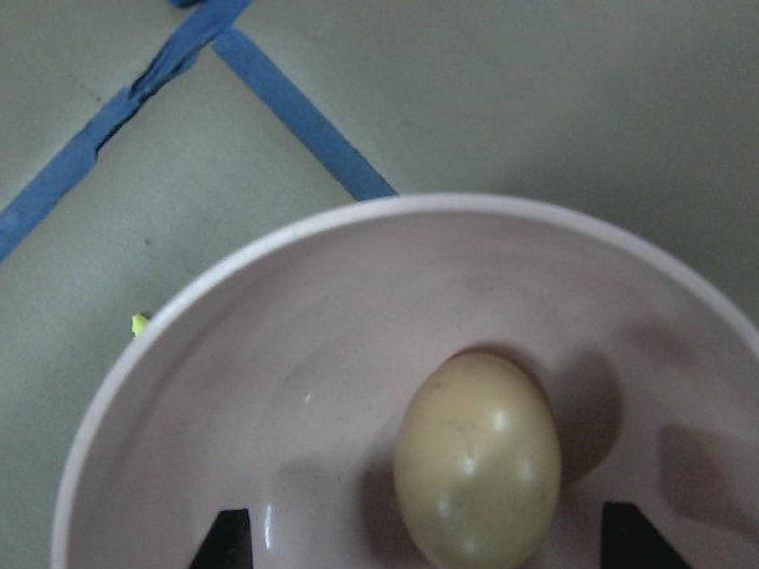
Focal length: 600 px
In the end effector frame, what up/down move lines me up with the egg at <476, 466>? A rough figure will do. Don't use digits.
Up two centimetres
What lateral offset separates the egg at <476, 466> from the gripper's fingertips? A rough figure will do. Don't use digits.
Right one centimetre
